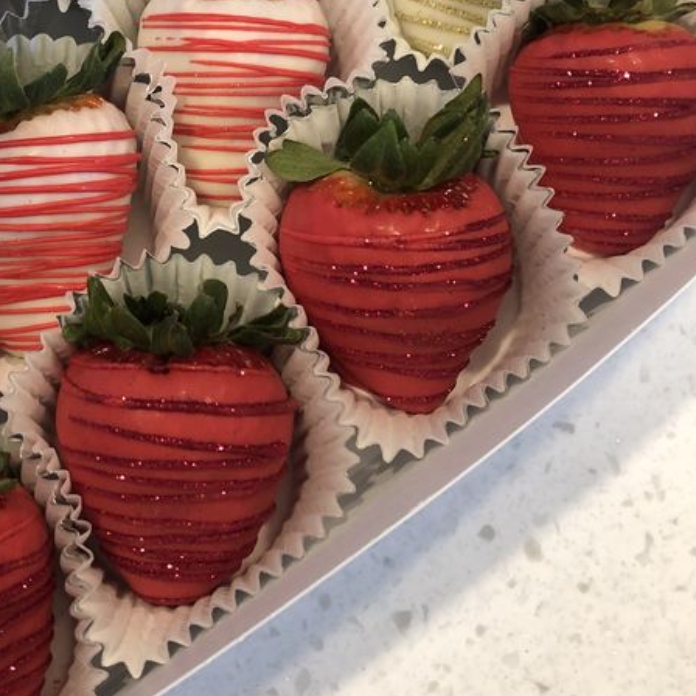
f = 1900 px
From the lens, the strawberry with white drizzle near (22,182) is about 33.1 cm away.
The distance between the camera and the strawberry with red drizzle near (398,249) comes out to 31.5 cm.
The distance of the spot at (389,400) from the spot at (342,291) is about 2.5 cm.
